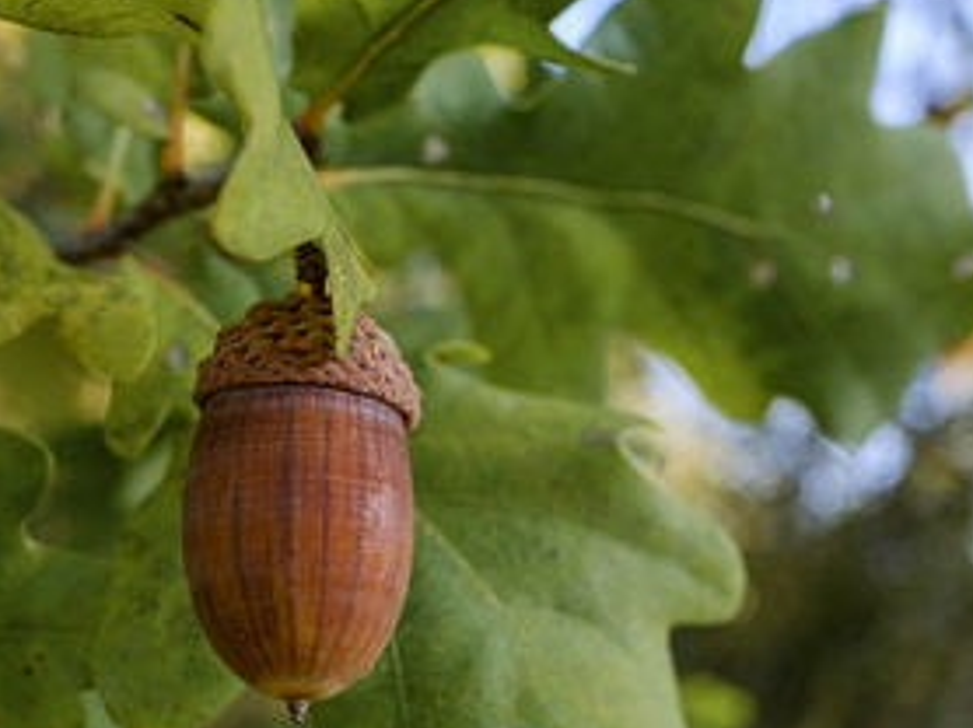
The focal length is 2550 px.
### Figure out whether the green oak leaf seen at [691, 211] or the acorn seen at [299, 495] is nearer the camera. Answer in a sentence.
The acorn is in front.

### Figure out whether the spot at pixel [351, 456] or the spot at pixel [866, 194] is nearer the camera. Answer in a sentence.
The spot at pixel [351, 456] is in front.

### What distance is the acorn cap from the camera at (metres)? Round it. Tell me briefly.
About 0.17 m from the camera.

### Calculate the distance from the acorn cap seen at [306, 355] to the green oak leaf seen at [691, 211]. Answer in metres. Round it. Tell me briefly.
Close to 0.06 m.

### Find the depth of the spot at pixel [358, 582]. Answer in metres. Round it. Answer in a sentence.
I'd say 0.17 m.

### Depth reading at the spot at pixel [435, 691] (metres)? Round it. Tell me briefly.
Roughly 0.19 m from the viewpoint.

